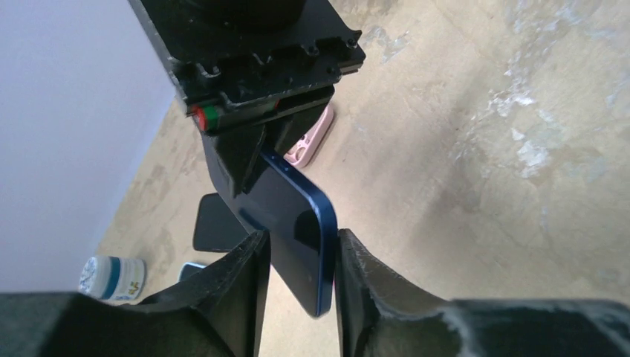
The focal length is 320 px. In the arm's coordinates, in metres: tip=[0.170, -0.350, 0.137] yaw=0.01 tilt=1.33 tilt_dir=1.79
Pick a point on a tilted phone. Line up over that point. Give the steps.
Tilted phone: pixel (298, 216)
Going straight down, the gripper lands at: (303, 235)
Error right in the picture ≈ 0.010 m
Error up in the picture ≈ 0.004 m
Picture right, in the arm's axes = (cos(yaw), sin(yaw)) = (cos(0.01), sin(0.01)) = (1.000, 0.010)
Picture up, in the arm's axes = (-sin(yaw), cos(yaw)) = (-0.010, 1.000)
Move = error right * picture right + error up * picture up = 0.010 * (1.000, 0.010) + 0.004 * (-0.010, 1.000) = (0.010, 0.004) m
New position = tip + move = (0.170, -0.350) + (0.010, 0.004) = (0.180, -0.346) m
Distance to move = sqrt(0.010^2 + 0.004^2) = 0.011 m
Lined up before the move (within 0.02 m)? 0.011 < 0.02, so yes
